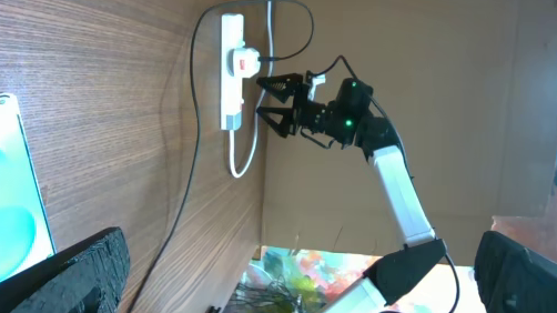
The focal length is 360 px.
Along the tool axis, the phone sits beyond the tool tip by 10.2 centimeters.
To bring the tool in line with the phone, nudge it left.
